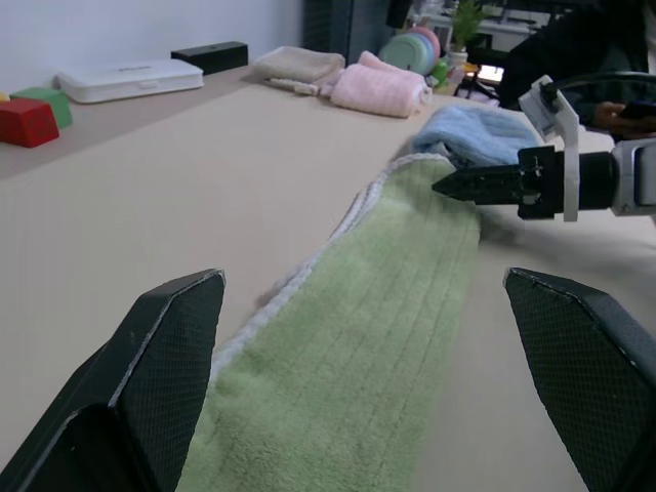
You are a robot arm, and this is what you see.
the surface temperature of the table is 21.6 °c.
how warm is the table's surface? it's 21.6 °c
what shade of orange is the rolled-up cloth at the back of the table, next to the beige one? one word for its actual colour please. pink
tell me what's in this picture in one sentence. a robot gripper is over a pale table with a green towel laid out on it, while another robot arm's gripper reaches the towel's far end and more folded cloths and small items sit in the background.
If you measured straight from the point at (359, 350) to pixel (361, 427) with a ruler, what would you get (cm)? 4.8 cm
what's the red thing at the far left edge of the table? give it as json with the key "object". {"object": "block"}
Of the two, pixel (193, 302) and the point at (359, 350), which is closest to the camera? pixel (193, 302)
